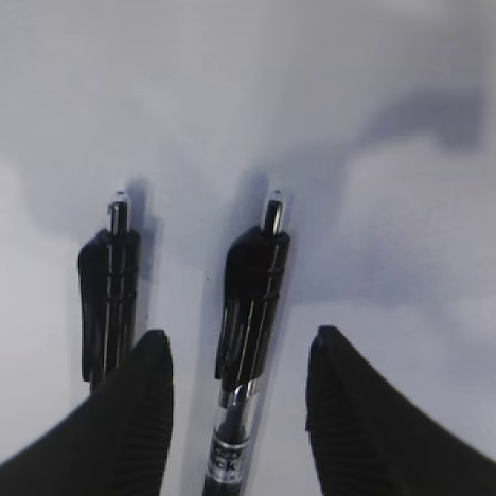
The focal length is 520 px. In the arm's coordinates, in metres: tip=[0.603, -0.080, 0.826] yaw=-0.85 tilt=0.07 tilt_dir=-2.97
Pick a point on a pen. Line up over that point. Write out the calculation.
Pen: pixel (257, 257)
Where the gripper would land: (237, 295)
Gap right in the picture ≈ 0.004 m
Gap up in the picture ≈ 0.011 m
Picture right, in the arm's axes = (cos(yaw), sin(yaw)) = (cos(-0.85), sin(-0.85)) = (0.660, -0.751)
Picture up, in the arm's axes = (-sin(yaw), cos(yaw)) = (0.751, 0.660)
Move = gap right × picture right + gap up × picture up = 0.004 × (0.660, -0.751) + 0.011 × (0.751, 0.660) = (0.011, 0.004) m
New position = tip + move = (0.603, -0.080) + (0.011, 0.004) = (0.614, -0.076) m
Distance to move = √(0.011² + 0.004²) = 0.012 m
Lined up already (within 0.02 m)? 0.012 < 0.02, so yes
